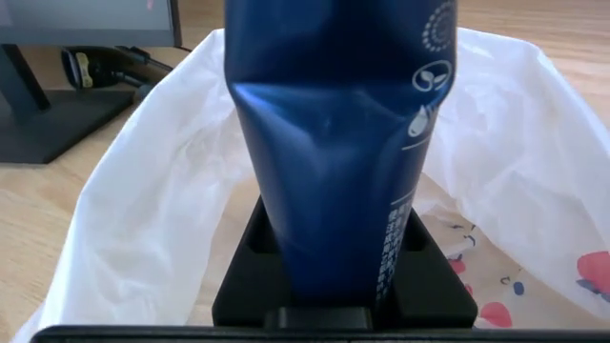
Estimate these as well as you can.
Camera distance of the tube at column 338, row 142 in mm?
48
